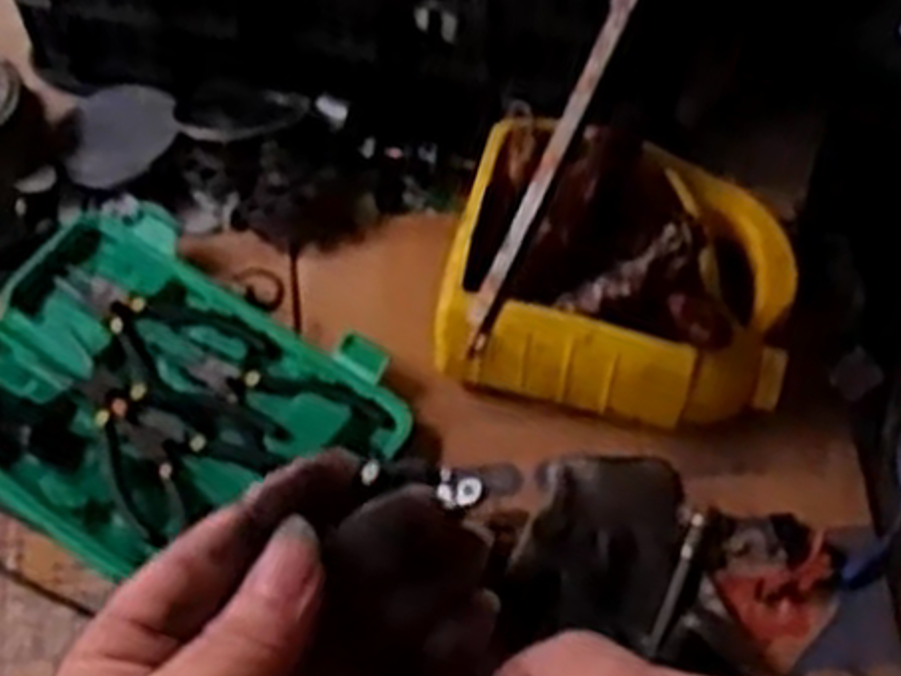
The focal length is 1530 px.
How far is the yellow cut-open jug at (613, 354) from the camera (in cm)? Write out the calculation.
Opposite edges: (452, 239), (787, 316)
Physical span ≈ 22.3 cm
Apparent span = √((787 - 452)² + (316 - 239)²) = 344 px
Distance from the camera = focal length × physical span / apparent span = 1530 × 22.3 / 344 = 99.2 cm
